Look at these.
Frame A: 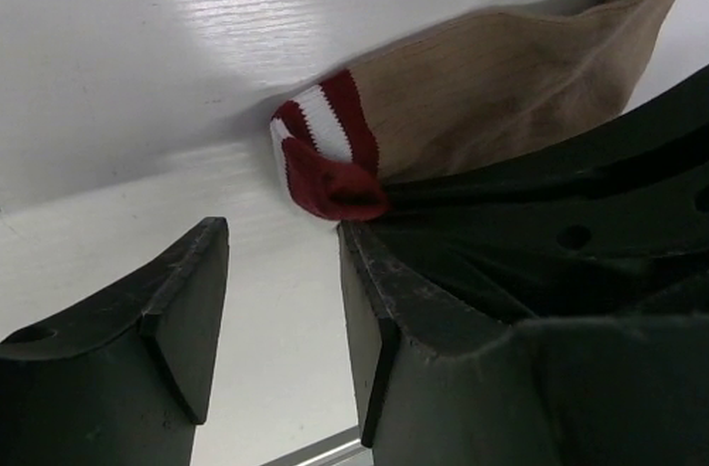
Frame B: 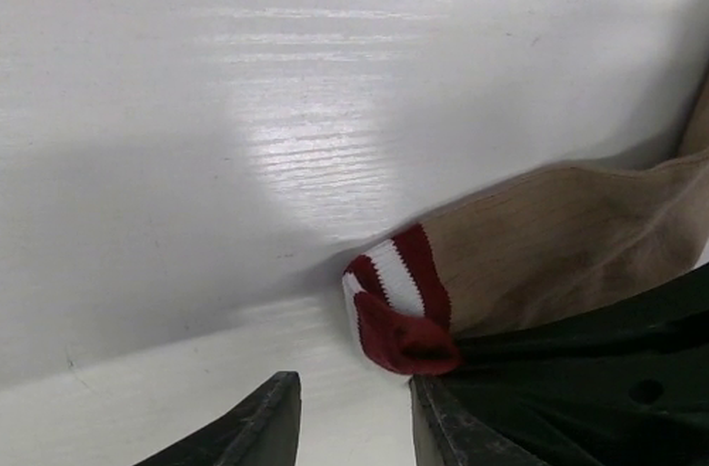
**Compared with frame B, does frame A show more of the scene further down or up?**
down

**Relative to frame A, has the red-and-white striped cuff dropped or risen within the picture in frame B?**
dropped

